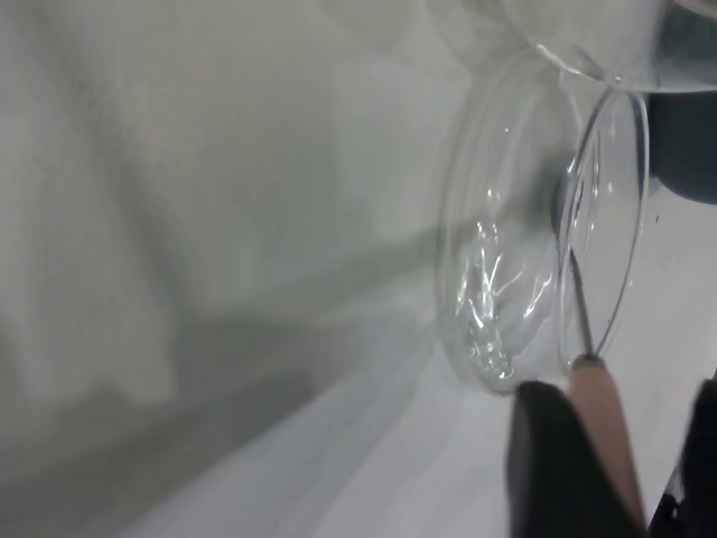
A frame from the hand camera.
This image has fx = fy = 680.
Q1. Judging from the image, how far is the cup lid at column 505, row 281 from the spot at pixel column 171, row 139 (centimeters)?
A1. 12.2 centimetres

Q2. Which one is less deep in the scene, the cup lid at column 505, row 281 or the spot at pixel column 327, row 82?
A2. The spot at pixel column 327, row 82

Q3. Along the viewing direction, how far away is the spot at pixel column 404, row 432 (centimeters)?
A3. 16.4 centimetres

Q4. Need depth of the spot at pixel column 547, row 508 from the camera. Report lengths in centimeters.
A4. 8.5 centimetres

Q5. What distance separates the spot at pixel column 369, row 234 from the camera (centimeters)?
A5. 13.4 centimetres

